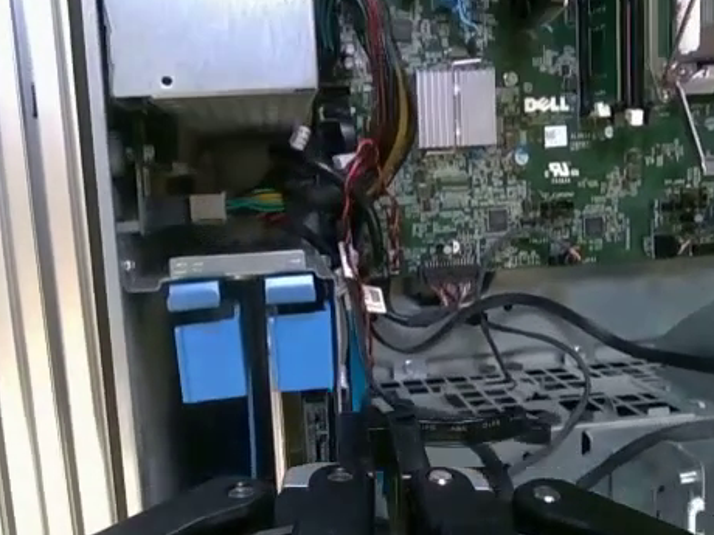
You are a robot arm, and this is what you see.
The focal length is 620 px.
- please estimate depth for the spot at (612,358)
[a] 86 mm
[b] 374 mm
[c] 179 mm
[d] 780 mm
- b
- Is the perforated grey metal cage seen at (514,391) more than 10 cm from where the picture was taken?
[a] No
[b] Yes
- b
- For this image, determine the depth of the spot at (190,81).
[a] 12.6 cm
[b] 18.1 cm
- b
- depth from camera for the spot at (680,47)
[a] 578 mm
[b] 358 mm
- b
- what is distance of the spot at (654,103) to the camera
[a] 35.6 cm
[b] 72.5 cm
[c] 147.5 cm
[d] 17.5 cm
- a
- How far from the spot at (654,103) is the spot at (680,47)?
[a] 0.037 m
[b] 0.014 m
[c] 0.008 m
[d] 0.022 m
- a
